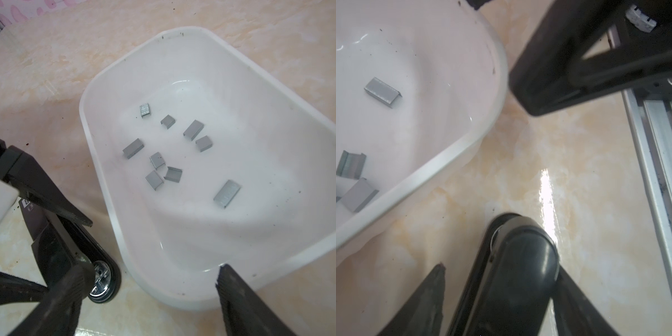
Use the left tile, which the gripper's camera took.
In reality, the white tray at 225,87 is 0.16 m wide.
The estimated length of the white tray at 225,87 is 0.25 m.
